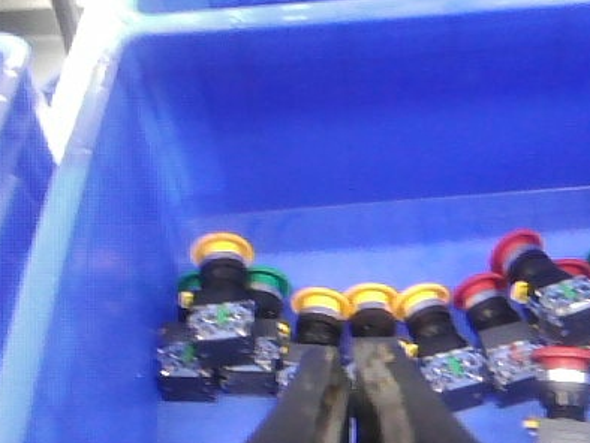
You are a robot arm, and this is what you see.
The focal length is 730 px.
Q1. Give me the range from the camera to point (563, 406). (in cm) Return JSON.
A1. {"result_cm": 38.4}

Q2. hey which is further back, point (68, 409) or point (253, 382)
Return JSON.
A2. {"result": "point (253, 382)"}

Q3. I want to know how far point (436, 30) is from the camera. (in cm) Return JSON.
A3. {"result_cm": 45.3}

Q4. How far away does point (406, 316) sit from the point where this was shot in cm? Return JSON.
A4. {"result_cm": 45.9}

Q5. What's the distance from my viewpoint to point (372, 315) in cm? Return JSON.
A5. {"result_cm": 45.4}

Q6. From the camera's point of view, is point (153, 171) more than 60 cm away? Return JSON.
A6. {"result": false}

Q7. Please determine how far apart point (436, 30) and point (372, 315) are. (in cm) Return JSON.
A7. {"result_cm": 18.1}

